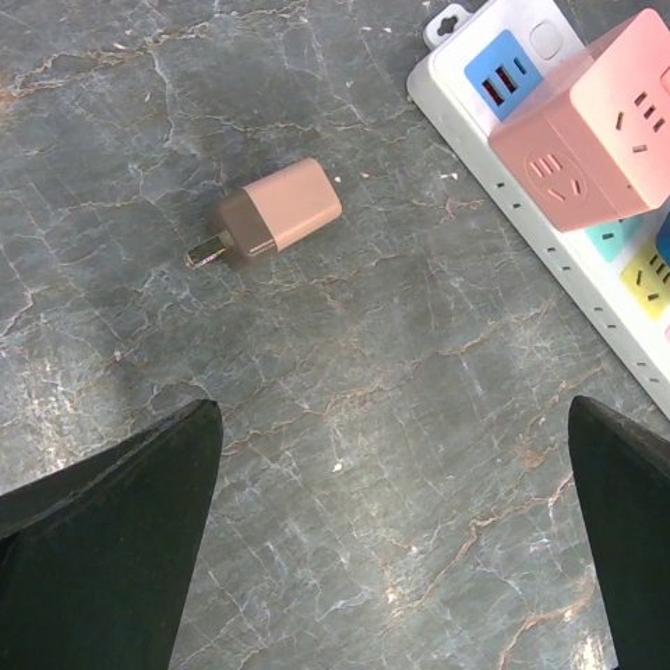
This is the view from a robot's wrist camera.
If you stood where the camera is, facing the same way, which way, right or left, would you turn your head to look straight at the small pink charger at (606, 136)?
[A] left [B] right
[B]
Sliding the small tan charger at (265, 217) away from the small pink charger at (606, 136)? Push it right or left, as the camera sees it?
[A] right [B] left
[B]
